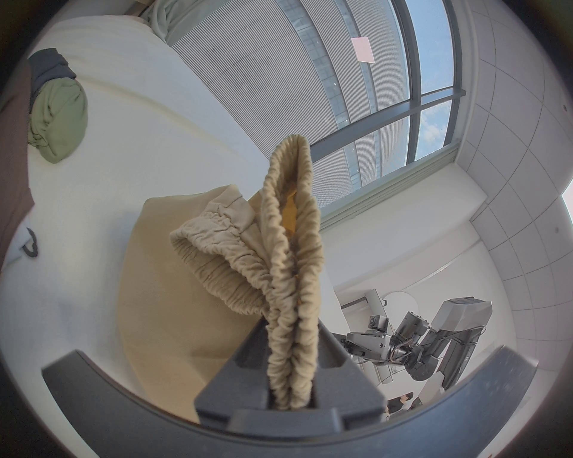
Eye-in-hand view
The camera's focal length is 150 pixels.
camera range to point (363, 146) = 1.35 m
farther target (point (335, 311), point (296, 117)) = point (296, 117)
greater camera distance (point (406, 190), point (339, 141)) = point (406, 190)
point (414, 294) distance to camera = 1.86 m
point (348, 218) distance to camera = 2.02 m
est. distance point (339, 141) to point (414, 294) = 2.43 m
